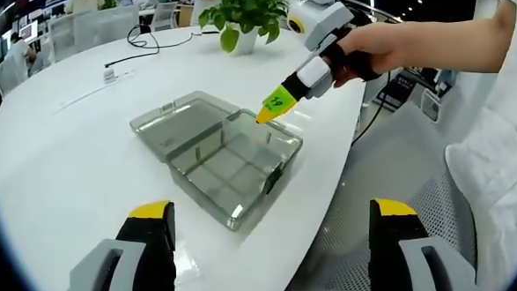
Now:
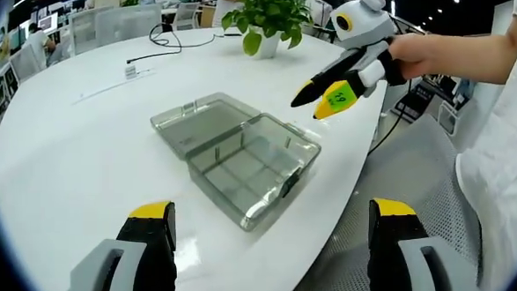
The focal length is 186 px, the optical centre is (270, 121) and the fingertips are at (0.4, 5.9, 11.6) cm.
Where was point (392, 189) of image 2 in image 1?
[379, 178]
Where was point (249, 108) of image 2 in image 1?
[228, 104]
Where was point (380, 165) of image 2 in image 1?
[364, 154]
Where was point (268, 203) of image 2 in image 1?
[252, 201]
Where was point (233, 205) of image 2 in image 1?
[217, 205]
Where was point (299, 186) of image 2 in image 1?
[282, 181]
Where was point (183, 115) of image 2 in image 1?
[163, 117]
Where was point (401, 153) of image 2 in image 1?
[385, 142]
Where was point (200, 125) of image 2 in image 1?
[179, 125]
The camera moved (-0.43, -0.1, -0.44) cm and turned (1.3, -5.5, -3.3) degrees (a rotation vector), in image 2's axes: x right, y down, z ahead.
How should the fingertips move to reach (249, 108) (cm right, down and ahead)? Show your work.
In image 1: (228, 104)
Lens distortion: small
Without the rotation = (228, 104) rotated by (-1.3, 5.5, 3.3) degrees = (247, 107)
Disparity in x = 247 - 249 = -2 px, too small to triangulate
Depth ≈ 34.0 cm
Right of the camera = (x - centre x) · depth / focal length = (249 - 270) · 34.0 / 186 = -3.8 cm
Down from the camera = (y - centre y) · depth / focal length = (108 - 121) · 34.0 / 186 = -2.4 cm
From the fingertips = (right, down, depth) - fingertips = (-3.8, -2.4, 34.0) - (0.4, 5.9, 11.6) = (-4.2, -8.3, 22.4) cm
Would the fingertips close on that exact spot? no
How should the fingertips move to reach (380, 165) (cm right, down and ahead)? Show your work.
In image 1: (364, 154)
Lens distortion: too large to triangulate
Depth ≈ 29.4 cm
Right of the camera ≈ 20.3 cm
Down from the camera ≈ 8.1 cm
From the fingertips = (right, down, depth) - fingertips = (20.3, 8.1, 29.4) - (0.4, 5.9, 11.6) = (19.9, 2.2, 17.8) cm
Would the fingertips close on that exact spot? no
